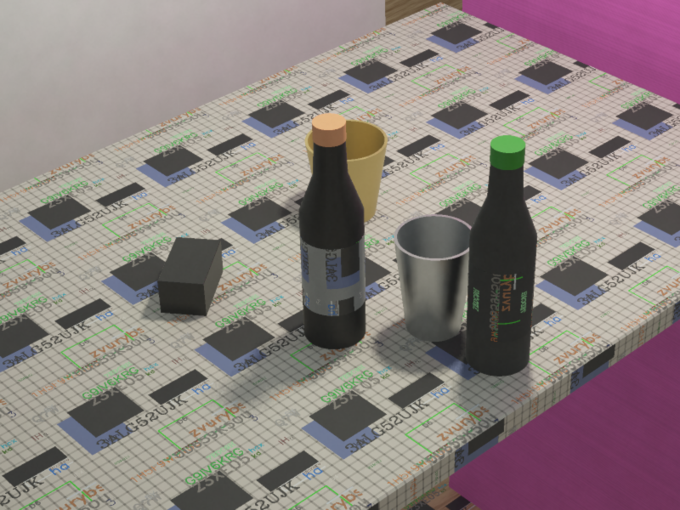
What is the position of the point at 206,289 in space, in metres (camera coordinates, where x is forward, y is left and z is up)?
(1.451, 0.131, -0.034)

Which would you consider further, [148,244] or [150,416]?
[148,244]

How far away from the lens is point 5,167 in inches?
71.03

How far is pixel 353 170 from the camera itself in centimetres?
153.6

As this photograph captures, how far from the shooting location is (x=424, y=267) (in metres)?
1.36

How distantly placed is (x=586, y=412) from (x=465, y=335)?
0.87 meters

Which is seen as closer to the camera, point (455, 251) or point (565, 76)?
point (455, 251)

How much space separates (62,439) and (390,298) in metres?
0.36

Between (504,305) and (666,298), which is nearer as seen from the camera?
(504,305)

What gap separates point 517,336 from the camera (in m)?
1.35

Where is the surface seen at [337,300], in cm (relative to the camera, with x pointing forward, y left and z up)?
(138.1, 0.3, -4.2)

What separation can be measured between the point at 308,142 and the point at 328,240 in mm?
247

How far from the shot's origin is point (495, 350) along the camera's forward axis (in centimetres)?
135.9

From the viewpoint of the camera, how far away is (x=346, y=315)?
1394 mm

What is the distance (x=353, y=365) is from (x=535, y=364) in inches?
6.69

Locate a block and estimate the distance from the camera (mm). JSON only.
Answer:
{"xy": [190, 276], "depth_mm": 1450}

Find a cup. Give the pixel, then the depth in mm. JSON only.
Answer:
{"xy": [433, 278], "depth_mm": 1367}

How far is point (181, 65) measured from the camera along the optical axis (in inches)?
75.94

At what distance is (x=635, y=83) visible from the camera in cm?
190.5
